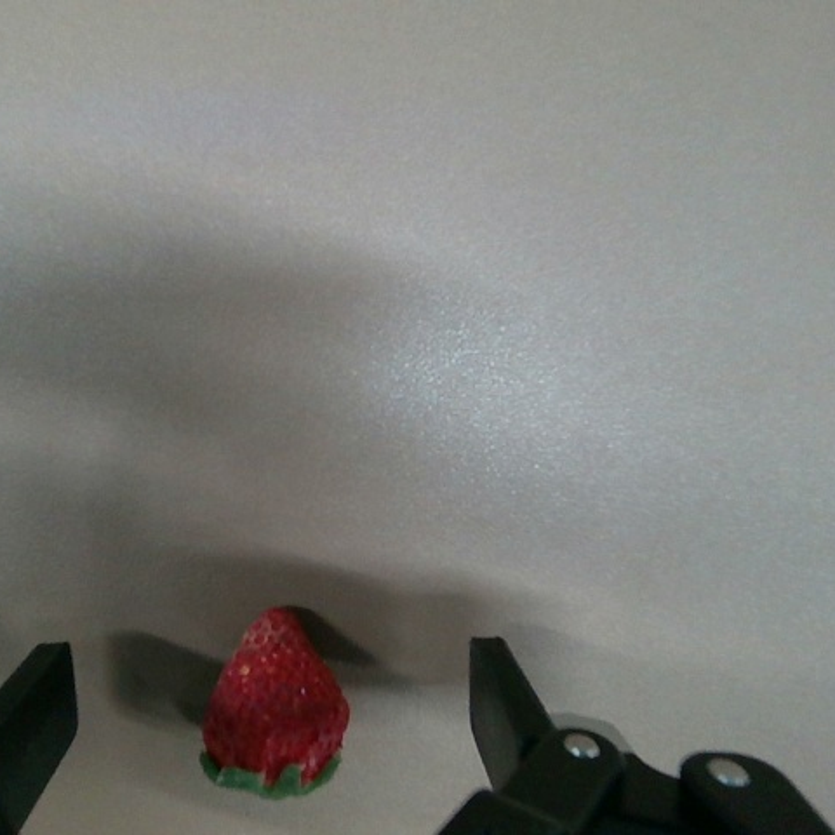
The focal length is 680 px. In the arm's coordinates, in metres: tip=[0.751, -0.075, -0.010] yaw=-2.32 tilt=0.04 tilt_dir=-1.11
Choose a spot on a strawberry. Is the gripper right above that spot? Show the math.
Strawberry: pixel (277, 712)
Where the gripper would land: (274, 665)
Offset right in the picture ~ 0.001 m
Offset up in the picture ~ 0.002 m
Picture right, in the arm's axes = (cos(yaw), sin(yaw)) = (cos(-2.32), sin(-2.32)) = (-0.681, -0.732)
Picture up, in the arm's axes = (-sin(yaw), cos(yaw)) = (0.732, -0.681)
Move = offset right * picture right + offset up * picture up = 0.001 * (-0.681, -0.732) + 0.002 * (0.732, -0.681) = (0.001, -0.002) m
Goal = tip + move = (0.751, -0.075) + (0.001, -0.002) = (0.752, -0.077) m
Length of the move = sqrt(0.001**2 + (-0.002)**2) = 0.002 m
Lined up (within 0.02 m)? 0.002 < 0.02, so yes
